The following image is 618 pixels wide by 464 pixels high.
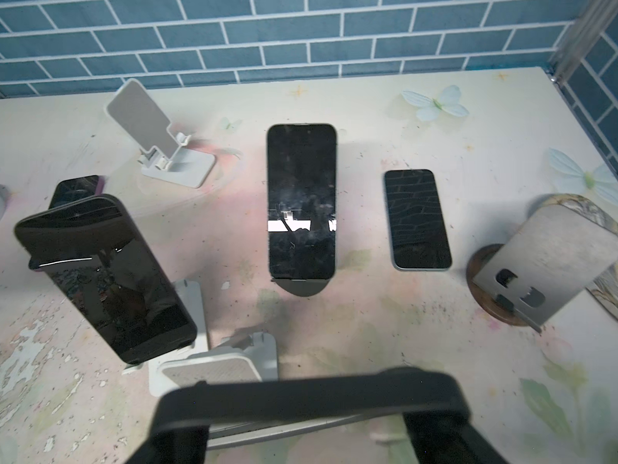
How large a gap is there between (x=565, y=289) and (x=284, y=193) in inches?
11.00

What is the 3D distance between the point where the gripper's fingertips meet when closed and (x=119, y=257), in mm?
187

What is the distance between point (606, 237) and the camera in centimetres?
22.8

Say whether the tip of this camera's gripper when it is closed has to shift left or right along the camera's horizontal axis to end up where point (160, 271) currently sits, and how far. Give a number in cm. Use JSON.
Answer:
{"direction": "left", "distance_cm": 12.4}

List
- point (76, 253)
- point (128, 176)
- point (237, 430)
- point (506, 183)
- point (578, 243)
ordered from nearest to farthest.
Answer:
point (237, 430) → point (76, 253) → point (578, 243) → point (506, 183) → point (128, 176)

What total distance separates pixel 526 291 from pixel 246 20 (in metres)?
0.577

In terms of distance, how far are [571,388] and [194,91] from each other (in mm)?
707

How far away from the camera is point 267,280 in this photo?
33.2cm

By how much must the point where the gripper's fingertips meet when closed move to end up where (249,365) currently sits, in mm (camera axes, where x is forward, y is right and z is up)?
(90, -41, -35)

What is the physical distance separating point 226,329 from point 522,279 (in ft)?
1.048

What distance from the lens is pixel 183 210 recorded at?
1.299 feet

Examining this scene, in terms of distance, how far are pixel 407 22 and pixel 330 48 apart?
5.59 inches

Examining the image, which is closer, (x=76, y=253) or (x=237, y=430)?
(x=237, y=430)

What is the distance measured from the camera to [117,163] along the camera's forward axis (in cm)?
45.4

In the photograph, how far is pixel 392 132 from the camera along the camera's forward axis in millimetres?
452

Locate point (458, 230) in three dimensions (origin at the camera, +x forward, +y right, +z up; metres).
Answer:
(0.351, 0.200, 0.001)

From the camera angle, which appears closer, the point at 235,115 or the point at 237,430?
the point at 237,430

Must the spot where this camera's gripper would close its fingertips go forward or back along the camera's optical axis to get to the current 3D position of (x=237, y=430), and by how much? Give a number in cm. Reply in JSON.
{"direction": "back", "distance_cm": 2.5}

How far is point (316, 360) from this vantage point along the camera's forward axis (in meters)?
0.283

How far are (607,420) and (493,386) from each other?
0.333ft

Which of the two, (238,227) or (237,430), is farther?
(238,227)

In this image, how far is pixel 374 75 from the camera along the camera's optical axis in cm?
56.3

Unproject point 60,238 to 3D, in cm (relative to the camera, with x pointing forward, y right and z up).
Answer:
(18.7, -17.9, -0.5)

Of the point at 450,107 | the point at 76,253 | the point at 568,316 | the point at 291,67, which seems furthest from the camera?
the point at 291,67

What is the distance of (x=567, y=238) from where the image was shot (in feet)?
0.792

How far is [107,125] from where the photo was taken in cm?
50.6

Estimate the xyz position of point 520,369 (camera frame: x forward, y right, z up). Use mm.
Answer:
(268, 221, -134)
